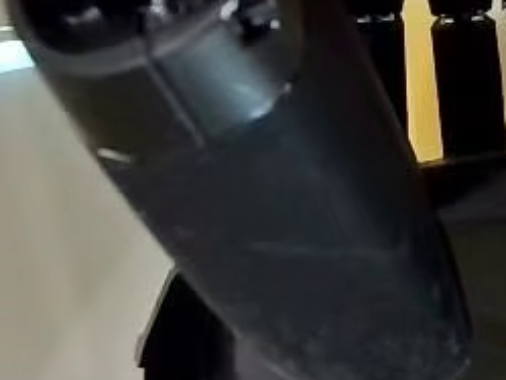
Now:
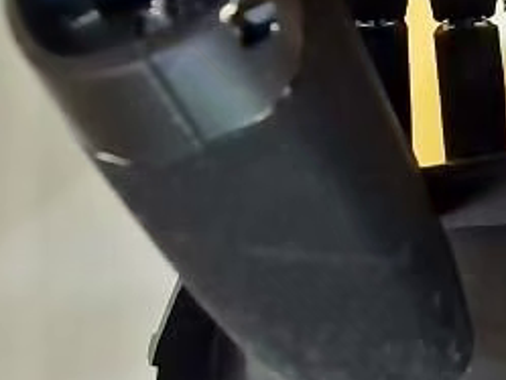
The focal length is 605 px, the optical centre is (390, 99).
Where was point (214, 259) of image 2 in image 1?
on the gripper
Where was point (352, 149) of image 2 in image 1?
on the gripper
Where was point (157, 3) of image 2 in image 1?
on the gripper
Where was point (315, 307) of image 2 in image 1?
on the gripper
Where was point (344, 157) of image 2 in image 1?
on the gripper
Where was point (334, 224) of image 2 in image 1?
on the gripper
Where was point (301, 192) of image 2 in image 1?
on the gripper
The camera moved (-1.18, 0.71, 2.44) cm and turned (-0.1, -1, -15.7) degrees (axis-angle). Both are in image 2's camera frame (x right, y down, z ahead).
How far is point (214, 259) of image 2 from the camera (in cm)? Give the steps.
In image 1: it moves with the camera, so can't triangulate
Depth: about 6.3 cm
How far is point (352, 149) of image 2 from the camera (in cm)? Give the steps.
In image 1: it moves with the camera, so can't triangulate
Depth: about 6.2 cm
